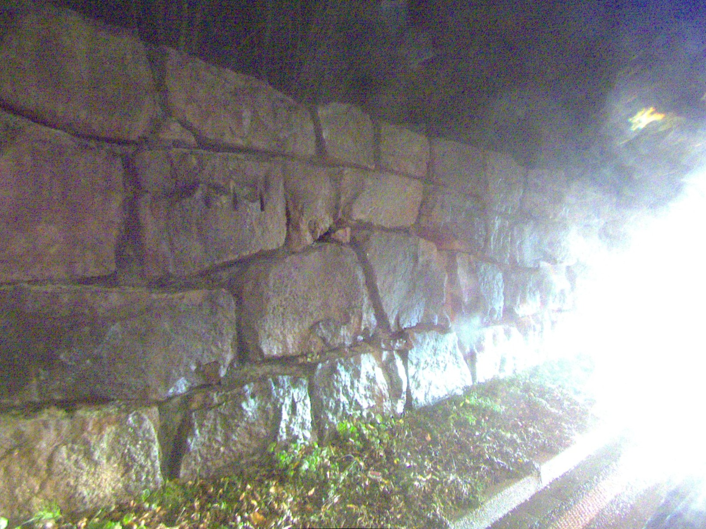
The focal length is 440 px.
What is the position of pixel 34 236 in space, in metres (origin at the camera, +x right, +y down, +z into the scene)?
(-1.49, -0.13, 2.02)

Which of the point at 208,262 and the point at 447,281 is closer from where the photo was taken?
the point at 208,262

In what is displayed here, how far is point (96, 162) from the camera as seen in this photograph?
2.18m

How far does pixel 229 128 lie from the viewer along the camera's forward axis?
2.66 m

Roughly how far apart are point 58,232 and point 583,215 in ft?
21.2

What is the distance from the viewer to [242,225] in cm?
269

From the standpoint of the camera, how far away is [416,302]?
380 cm

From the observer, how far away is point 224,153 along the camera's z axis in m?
2.67

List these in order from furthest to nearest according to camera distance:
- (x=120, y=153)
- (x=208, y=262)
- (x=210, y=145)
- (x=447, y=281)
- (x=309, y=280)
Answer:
(x=447, y=281), (x=309, y=280), (x=210, y=145), (x=208, y=262), (x=120, y=153)

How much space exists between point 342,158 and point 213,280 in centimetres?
133

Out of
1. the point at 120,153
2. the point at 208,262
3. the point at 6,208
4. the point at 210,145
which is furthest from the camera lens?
the point at 210,145

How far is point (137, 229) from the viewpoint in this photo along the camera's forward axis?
234cm

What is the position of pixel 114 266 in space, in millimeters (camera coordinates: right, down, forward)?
(-1229, 10, 2241)

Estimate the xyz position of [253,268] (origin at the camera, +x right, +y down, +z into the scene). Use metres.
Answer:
(-0.63, 0.02, 2.77)

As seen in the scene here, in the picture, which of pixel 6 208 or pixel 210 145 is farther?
pixel 210 145

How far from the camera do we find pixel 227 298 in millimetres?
2575

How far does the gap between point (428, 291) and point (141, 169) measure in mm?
2492

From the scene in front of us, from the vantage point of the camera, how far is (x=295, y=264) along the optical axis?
2955mm

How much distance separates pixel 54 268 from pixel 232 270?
989mm

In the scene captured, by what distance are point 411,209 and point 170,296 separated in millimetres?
2199

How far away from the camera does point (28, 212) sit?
6.59 feet

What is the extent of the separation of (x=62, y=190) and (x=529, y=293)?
4.53 m

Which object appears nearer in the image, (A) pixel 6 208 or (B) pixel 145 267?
(A) pixel 6 208
